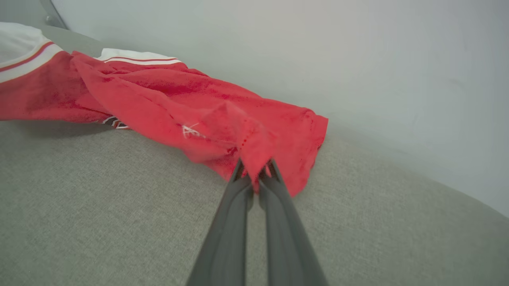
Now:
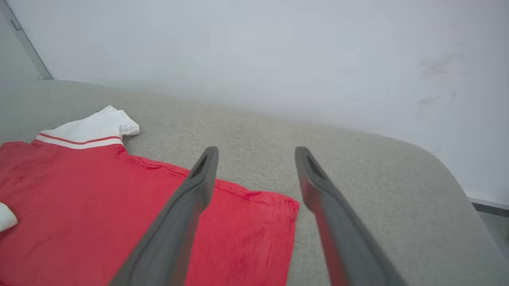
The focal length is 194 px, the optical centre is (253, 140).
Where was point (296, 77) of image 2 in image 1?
[359, 75]
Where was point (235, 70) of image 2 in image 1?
[272, 48]
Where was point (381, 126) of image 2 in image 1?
[455, 165]
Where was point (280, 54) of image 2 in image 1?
[346, 36]
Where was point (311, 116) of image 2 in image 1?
[362, 130]
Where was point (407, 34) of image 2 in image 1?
out of view
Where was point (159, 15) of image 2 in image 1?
out of view
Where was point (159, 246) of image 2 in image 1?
on the gripper
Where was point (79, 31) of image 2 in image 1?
out of view
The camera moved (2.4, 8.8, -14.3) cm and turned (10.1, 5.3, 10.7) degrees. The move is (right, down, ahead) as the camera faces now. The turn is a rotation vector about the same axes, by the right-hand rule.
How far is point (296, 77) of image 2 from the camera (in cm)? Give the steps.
In image 1: (359, 75)
Lens distortion: small
Without the rotation = (359, 75) rotated by (-10.1, -5.3, -10.7) degrees = (323, 98)
Parallax in x = 323 - 296 = 27 px
Pixels from centre = 323 - 253 = 70 px
Depth = (focal length * move right - pixels from centre * move ahead) / parallax = (194 * 2.4 - 70 * (-14.3)) / 27 = (465.6 - (-1001)) / 27 = 1466.6 / 27 = 54.3 cm
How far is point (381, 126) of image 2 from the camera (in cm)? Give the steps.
In image 1: (455, 165)
Lens distortion: too large to triangulate
Depth ≈ 56.4 cm
